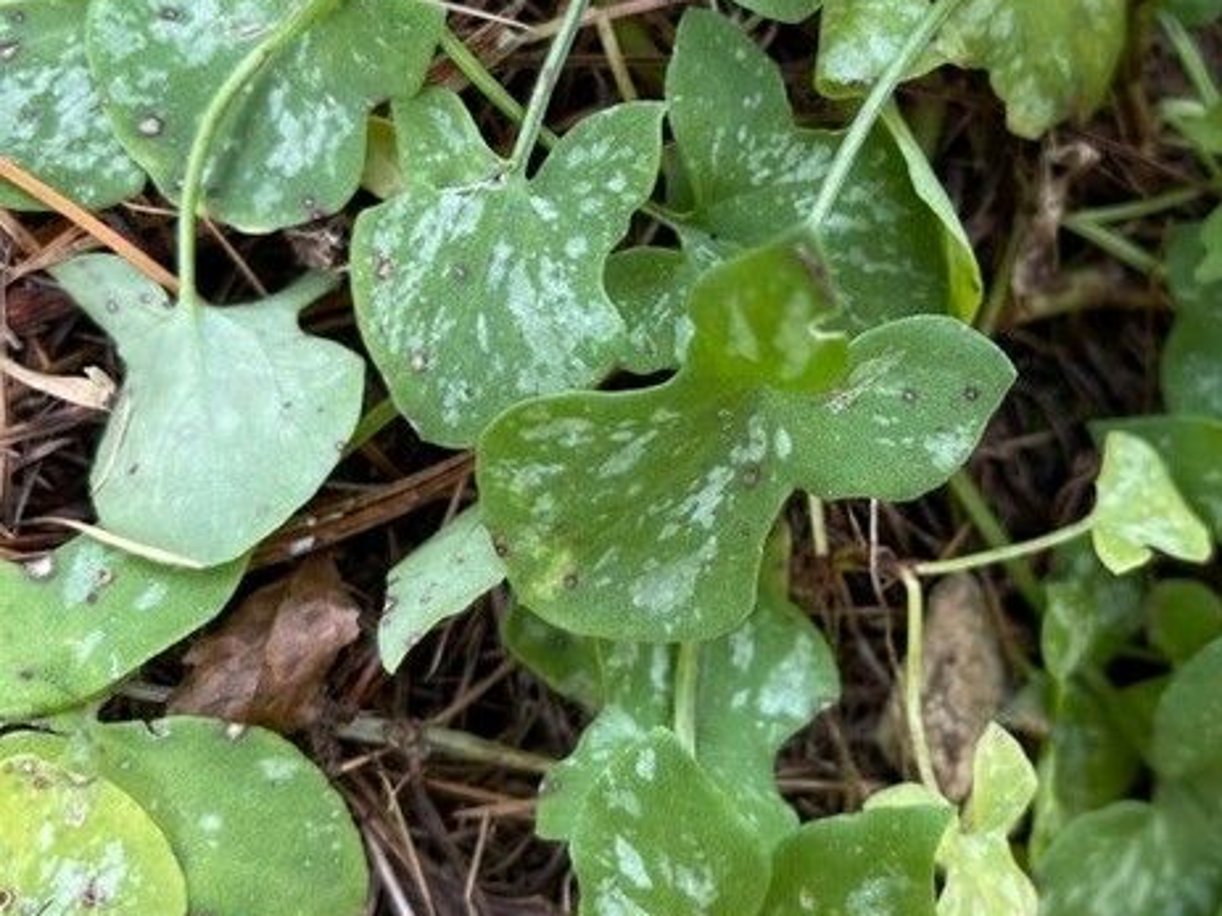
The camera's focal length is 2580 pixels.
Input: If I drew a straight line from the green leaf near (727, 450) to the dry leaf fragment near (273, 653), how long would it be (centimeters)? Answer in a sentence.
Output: Between the green leaf near (727, 450) and the dry leaf fragment near (273, 653), the distance is 5.3 cm.
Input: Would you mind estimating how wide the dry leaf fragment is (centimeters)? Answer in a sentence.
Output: Measured across, the dry leaf fragment comes to 1.3 cm.
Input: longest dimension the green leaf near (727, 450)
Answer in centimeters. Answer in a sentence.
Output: The longest measurement of the green leaf near (727, 450) is around 4.9 cm.
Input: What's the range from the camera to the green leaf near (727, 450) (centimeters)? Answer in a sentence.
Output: Looking through the camera, the green leaf near (727, 450) is about 24.5 cm away.
